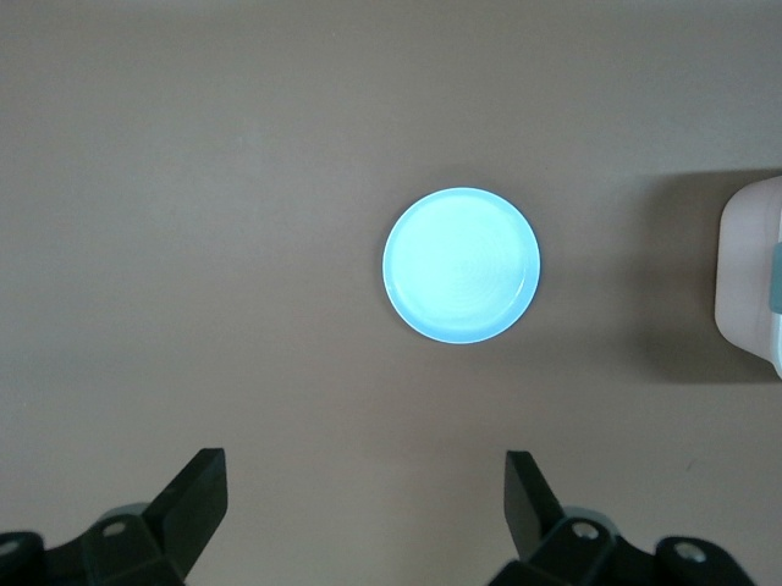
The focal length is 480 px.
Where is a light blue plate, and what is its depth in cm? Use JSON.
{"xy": [462, 253], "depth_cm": 57.1}
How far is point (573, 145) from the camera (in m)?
0.55
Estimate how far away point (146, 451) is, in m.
0.63
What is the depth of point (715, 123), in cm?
54.1
